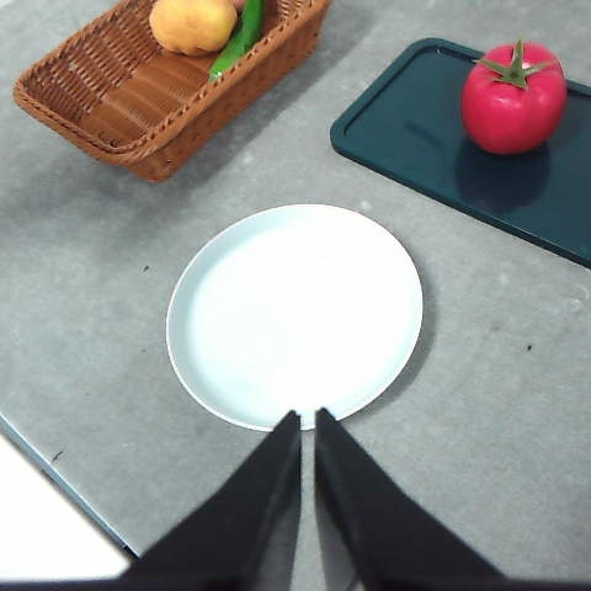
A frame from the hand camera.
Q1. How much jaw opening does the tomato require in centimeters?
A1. 7.4 centimetres.

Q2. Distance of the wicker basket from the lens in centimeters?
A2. 57.0 centimetres.

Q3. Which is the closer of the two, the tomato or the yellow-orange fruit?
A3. The tomato.

